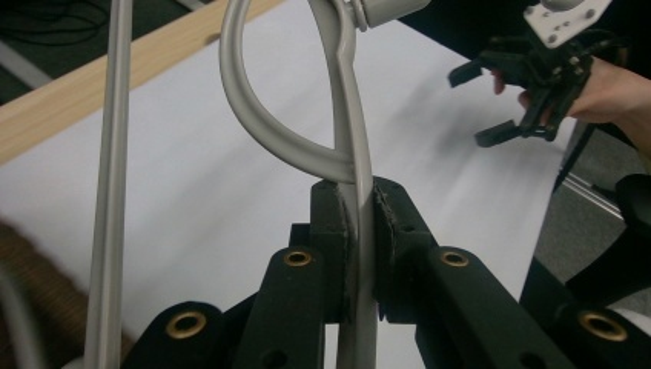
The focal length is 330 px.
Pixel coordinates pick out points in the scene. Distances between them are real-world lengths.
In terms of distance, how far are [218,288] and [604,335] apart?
29.7cm

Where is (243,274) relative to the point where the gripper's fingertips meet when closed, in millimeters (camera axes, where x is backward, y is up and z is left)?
(-202, -79, 87)

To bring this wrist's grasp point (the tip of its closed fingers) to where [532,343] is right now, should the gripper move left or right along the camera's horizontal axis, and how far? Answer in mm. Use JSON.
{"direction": "right", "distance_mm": 21}

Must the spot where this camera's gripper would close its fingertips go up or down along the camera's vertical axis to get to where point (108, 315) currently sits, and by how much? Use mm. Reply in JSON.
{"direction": "down", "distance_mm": 23}

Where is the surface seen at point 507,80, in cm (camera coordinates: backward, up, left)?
(-39.2, 12.2, -21.8)

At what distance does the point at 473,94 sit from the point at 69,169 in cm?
54.2

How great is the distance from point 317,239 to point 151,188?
0.325m

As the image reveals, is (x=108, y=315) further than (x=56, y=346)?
No

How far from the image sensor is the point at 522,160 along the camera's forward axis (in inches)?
17.95

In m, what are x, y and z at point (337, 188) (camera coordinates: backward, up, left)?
(-0.099, -0.001, -0.004)

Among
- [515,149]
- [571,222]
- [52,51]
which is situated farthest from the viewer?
[52,51]

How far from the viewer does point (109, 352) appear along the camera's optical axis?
72 mm

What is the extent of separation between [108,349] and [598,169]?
173.7 cm

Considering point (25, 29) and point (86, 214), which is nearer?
point (86, 214)

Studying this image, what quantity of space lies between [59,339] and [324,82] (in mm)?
405

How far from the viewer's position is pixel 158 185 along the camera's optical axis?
351 mm

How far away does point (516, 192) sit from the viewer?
42.5 centimetres

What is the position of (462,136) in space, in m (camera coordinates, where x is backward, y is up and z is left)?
(-0.463, 0.067, -0.194)

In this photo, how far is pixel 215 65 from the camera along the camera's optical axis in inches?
18.14

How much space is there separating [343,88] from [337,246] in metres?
0.056

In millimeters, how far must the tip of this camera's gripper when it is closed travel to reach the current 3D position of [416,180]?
315

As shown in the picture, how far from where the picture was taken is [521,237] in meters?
0.390

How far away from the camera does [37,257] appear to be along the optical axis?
0.296 metres

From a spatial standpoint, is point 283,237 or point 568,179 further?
point 568,179

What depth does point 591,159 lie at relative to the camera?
1.381 meters

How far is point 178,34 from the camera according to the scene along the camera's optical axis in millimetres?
518

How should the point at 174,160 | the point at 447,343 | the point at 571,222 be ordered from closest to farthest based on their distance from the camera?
the point at 447,343 → the point at 174,160 → the point at 571,222
